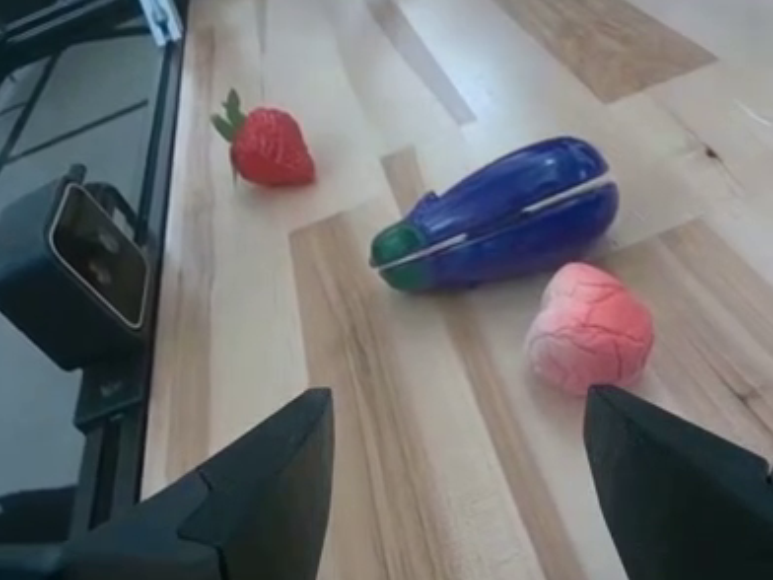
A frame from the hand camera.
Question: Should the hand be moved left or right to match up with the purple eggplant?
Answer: right

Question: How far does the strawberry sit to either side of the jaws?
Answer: left by 63 millimetres

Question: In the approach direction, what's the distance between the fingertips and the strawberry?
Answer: around 168 millimetres

